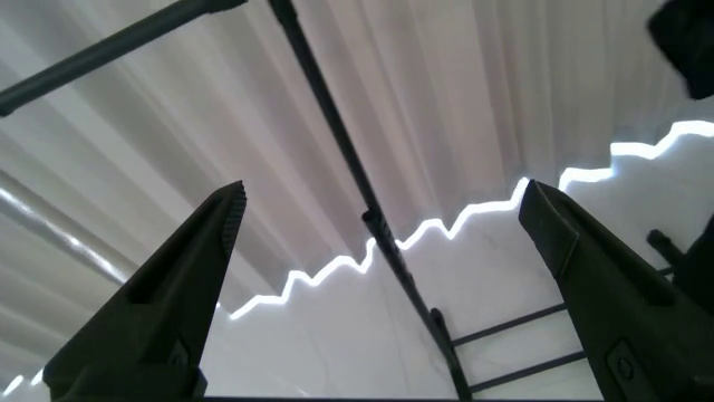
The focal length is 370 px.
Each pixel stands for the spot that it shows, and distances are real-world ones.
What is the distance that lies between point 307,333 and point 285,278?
0.256m

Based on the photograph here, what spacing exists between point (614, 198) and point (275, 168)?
115.1 centimetres

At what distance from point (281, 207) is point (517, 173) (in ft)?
2.839

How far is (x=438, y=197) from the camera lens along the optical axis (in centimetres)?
132.6

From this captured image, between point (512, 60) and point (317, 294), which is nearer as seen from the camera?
point (512, 60)

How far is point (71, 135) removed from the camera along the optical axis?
3.112ft

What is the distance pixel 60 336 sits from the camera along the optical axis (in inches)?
58.80

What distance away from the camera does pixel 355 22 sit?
890 millimetres

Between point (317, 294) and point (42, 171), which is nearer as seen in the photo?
point (42, 171)

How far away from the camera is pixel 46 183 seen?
40.70 inches

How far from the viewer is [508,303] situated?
113.7 cm

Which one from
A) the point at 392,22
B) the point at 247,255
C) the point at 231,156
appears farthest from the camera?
the point at 247,255

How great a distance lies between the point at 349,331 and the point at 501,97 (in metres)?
0.916

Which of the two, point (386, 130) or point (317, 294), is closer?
point (386, 130)

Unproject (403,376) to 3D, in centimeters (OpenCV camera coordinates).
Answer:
(15.1, 53.1, 109.6)

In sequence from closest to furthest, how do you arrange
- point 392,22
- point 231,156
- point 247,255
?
point 392,22 < point 231,156 < point 247,255

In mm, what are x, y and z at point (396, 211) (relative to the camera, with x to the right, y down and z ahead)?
(161, 35, 1370)

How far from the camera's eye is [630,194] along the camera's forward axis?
47.87 inches

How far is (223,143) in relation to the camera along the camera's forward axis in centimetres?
105.2

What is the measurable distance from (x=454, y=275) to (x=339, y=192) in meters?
0.495

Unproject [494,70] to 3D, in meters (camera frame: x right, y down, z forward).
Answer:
(0.409, -0.381, 1.045)

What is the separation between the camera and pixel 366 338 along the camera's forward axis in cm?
122.1

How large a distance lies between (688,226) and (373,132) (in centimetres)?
100.1
